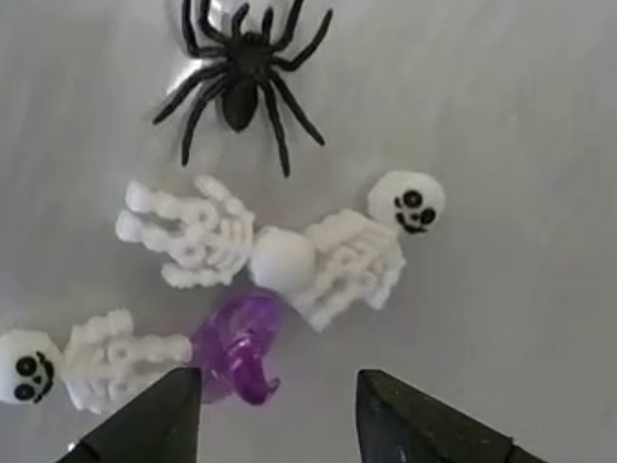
Cropping steadily from the left border, which object starts losing pixels first: the black spider at 241,67 or the white skeleton at 87,362?
A. the white skeleton B. the black spider
A. the white skeleton
If a tool sweeps the white skeleton at 87,362 leftward in the camera image, does the white skeleton at 87,362 get closer to the black spider at 241,67?
A. no B. yes
A. no
